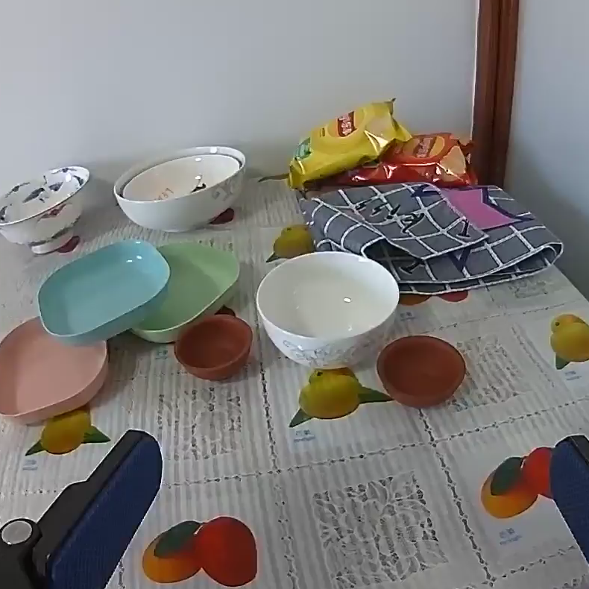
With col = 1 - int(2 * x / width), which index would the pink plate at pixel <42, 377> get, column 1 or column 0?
Column 1.
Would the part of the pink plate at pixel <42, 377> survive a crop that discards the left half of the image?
No.
